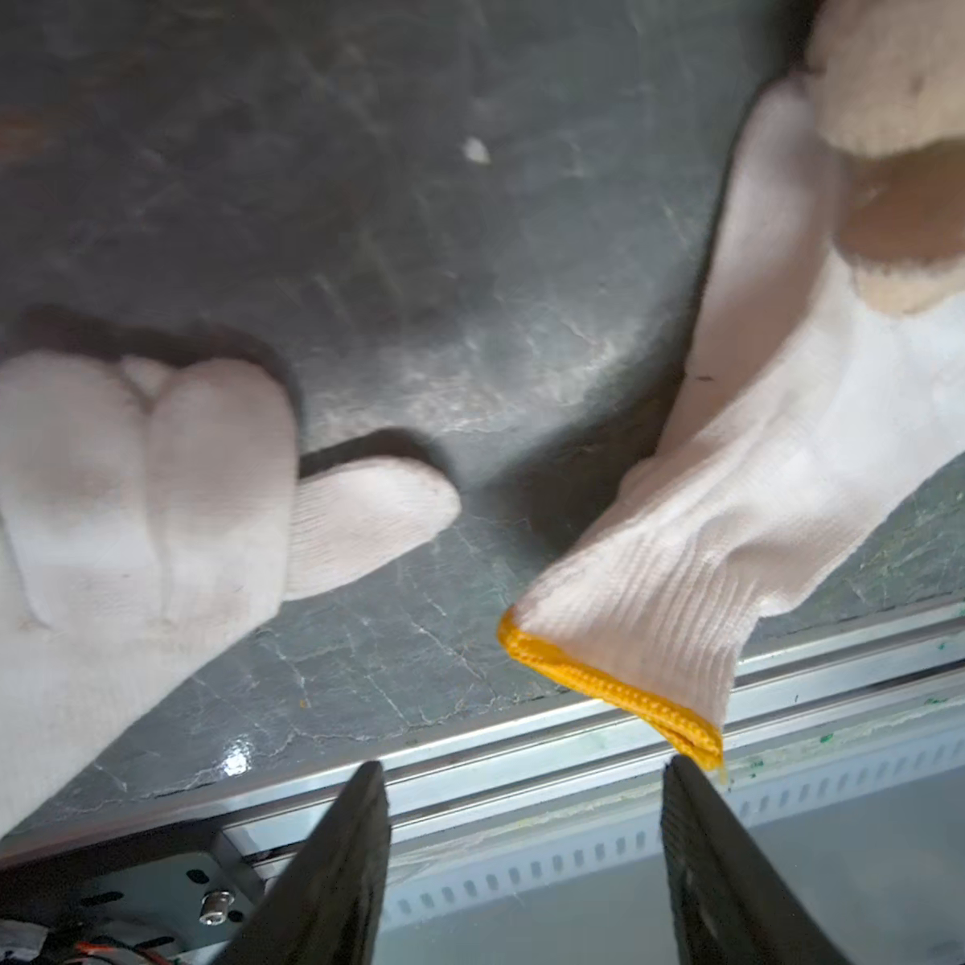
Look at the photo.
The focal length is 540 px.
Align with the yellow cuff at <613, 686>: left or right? right
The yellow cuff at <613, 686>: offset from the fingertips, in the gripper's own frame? right by 24 mm, down by 25 mm and forward by 45 mm
